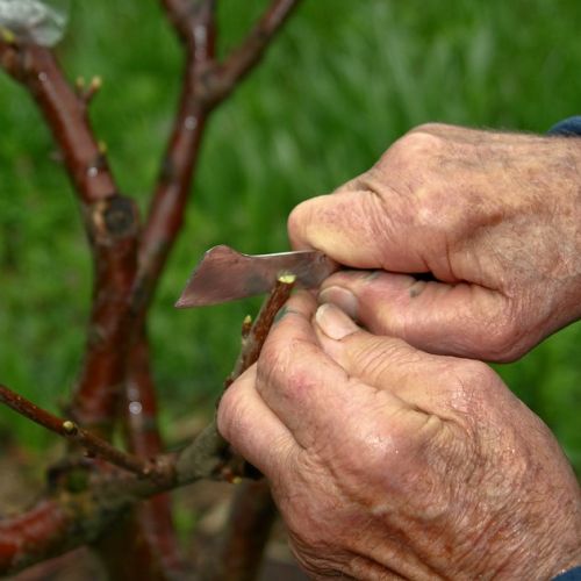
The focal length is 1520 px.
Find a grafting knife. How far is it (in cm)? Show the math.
Pixel: (250, 274)
Opposite edges: (186, 285), (335, 262)
Size in pixels = sqrt((335 - 186)**2 + (285 - 262)**2) = 151 px
Real size ~ 5.2 cm
Depth = focal length * real size / size in pixels = 1520 * 5.2 / 151 = 52.3 cm
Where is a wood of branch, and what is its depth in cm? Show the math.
Pixel: (262, 327)
Opposite edges: (227, 387), (291, 274)
Size in pixels = sqrt((291 - 227)**2 + (387 - 274)**2) = 130 px
Real size ~ 4.5 cm
Depth = focal length * real size / size in pixels = 1520 * 4.5 / 130 = 52.6 cm
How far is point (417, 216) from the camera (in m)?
0.530
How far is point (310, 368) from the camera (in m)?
0.501
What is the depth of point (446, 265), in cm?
53.8
